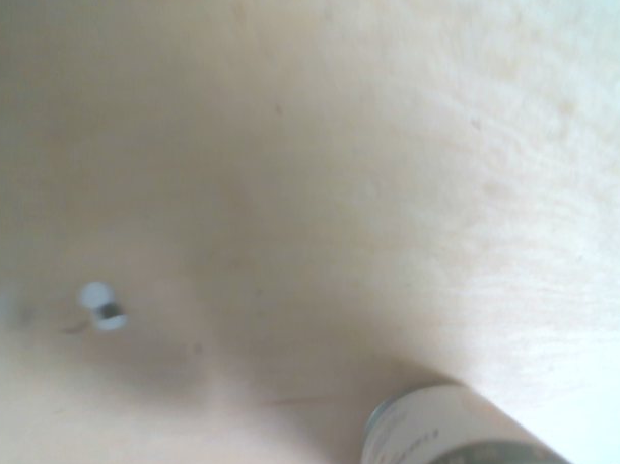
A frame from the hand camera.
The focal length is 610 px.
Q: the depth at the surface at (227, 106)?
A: Around 18.4 cm.
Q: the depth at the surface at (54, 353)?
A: Around 18.7 cm.
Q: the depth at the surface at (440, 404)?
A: Around 16.3 cm.
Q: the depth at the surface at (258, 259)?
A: Around 18.6 cm.
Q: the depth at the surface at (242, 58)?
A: Around 18.4 cm.
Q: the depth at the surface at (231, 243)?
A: Around 18.6 cm.
